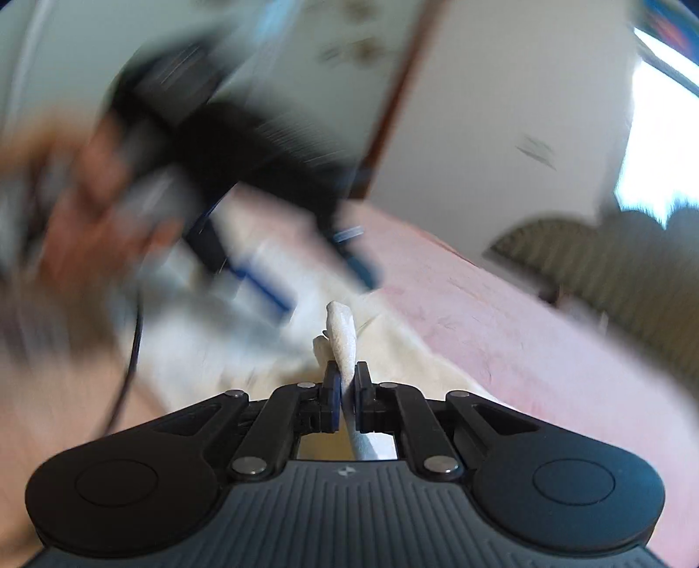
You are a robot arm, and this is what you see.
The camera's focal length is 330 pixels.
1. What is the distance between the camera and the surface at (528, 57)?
1093 millimetres.
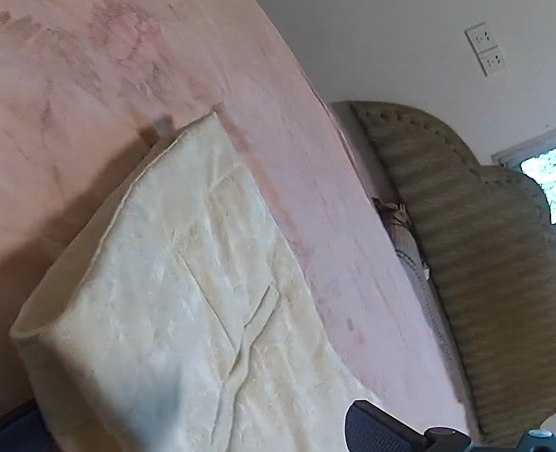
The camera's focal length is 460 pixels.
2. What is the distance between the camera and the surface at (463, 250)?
1614 millimetres.
